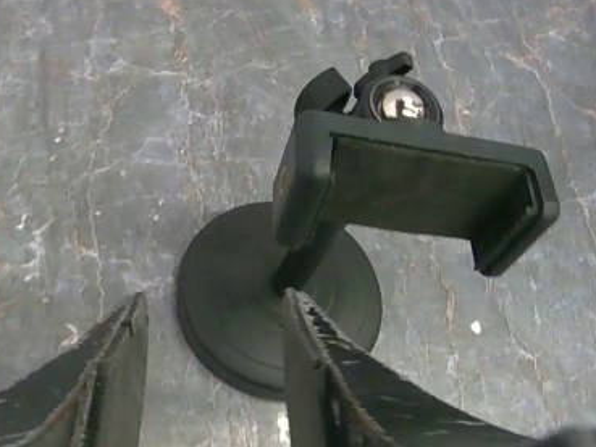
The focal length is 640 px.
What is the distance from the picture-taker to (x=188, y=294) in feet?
1.075

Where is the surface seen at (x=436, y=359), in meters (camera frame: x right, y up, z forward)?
(0.076, -0.075, 0.359)

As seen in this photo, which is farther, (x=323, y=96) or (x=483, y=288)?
(x=483, y=288)

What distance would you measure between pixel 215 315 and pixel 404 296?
11.4 cm

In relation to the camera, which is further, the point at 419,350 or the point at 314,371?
the point at 419,350

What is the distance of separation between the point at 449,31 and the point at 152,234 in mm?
280

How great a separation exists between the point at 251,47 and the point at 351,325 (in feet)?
0.677

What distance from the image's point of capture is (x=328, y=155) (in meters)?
0.167

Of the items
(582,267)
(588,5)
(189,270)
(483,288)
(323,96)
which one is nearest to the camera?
(323,96)

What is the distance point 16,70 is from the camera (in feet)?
1.243

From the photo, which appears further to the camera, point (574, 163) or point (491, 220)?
point (574, 163)

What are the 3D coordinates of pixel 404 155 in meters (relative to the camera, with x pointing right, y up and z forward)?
(0.027, 0.018, 0.170)

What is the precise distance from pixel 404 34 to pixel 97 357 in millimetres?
422

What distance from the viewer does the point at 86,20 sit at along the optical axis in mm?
410

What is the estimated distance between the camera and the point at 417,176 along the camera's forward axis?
17.7cm

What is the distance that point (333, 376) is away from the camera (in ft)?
0.310

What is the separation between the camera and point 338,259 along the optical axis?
0.357m

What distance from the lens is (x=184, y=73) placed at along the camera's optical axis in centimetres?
40.9

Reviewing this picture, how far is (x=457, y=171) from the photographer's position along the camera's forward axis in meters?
0.175

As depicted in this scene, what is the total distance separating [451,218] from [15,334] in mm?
226

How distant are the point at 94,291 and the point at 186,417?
82 mm

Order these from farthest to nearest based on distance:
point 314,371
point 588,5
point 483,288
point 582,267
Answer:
point 588,5 → point 582,267 → point 483,288 → point 314,371

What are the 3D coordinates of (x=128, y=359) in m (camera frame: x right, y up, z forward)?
(-0.031, -0.025, 0.112)
